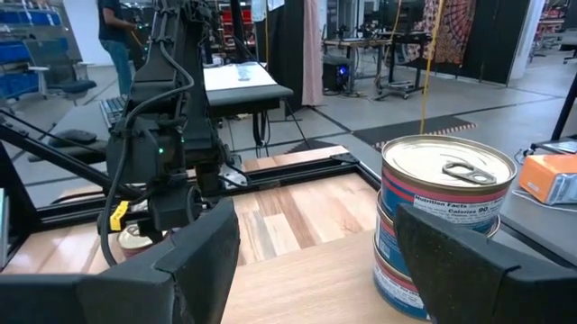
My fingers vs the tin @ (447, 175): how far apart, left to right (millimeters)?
88 millimetres to the right.
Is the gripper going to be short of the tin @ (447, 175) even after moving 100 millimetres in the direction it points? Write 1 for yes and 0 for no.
0
